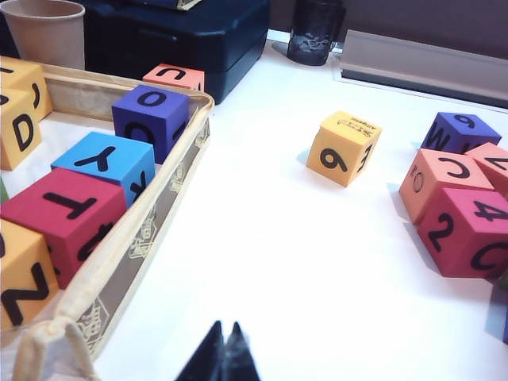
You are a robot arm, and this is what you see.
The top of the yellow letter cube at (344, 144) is 0.05 m above the work surface.
